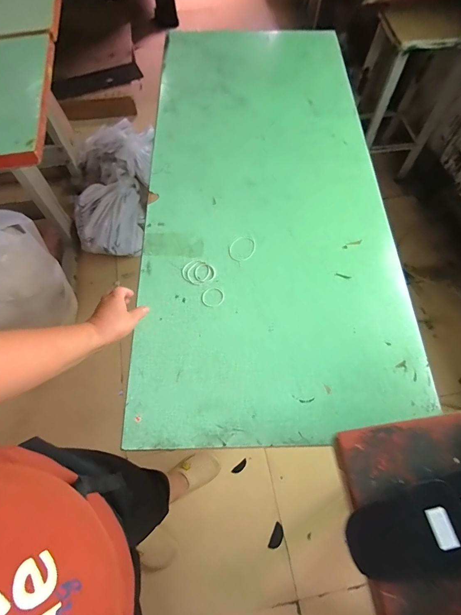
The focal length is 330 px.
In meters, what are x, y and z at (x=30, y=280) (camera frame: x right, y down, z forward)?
(-0.681, -0.090, 1.109)

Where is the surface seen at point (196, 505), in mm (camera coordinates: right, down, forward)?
(-117, 680, 1118)

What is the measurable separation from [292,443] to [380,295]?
32.3cm

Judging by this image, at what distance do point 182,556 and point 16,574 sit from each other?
1.10 metres

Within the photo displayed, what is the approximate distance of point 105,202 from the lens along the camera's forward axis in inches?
58.62

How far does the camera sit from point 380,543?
0.40 meters

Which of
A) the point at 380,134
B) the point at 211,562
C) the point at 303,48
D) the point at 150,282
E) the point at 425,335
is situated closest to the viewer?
the point at 150,282

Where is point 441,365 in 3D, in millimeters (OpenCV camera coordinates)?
(862, 237, 1342)

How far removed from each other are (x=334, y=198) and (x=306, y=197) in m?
0.06

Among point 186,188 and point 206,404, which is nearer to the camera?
point 206,404

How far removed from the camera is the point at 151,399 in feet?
1.80

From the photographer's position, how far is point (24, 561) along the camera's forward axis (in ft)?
0.64

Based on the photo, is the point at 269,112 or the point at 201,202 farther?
the point at 269,112

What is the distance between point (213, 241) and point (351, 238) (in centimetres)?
28.9

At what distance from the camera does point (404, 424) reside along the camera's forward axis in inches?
18.19

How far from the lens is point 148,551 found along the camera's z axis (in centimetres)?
105.7

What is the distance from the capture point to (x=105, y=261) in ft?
4.95

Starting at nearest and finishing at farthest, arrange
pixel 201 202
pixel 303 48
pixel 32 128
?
pixel 201 202 < pixel 32 128 < pixel 303 48

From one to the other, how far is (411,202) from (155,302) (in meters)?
1.50

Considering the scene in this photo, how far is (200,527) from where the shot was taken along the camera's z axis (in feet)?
3.60

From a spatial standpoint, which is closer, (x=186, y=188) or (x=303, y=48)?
(x=186, y=188)

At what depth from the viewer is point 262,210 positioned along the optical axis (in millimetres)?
723

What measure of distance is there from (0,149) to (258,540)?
136.4 centimetres
